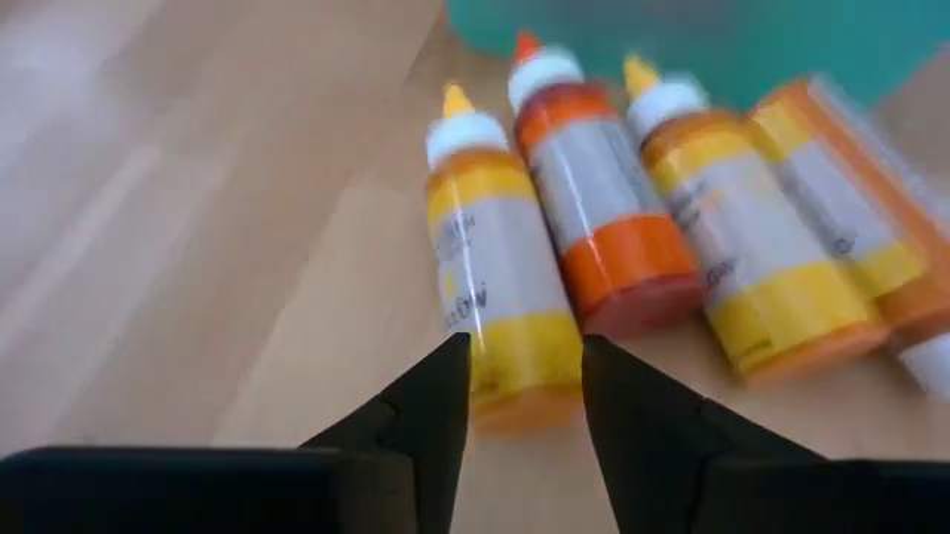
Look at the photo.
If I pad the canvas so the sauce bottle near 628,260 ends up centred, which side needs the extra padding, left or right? right
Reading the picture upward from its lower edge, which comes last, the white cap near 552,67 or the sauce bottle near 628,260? the white cap
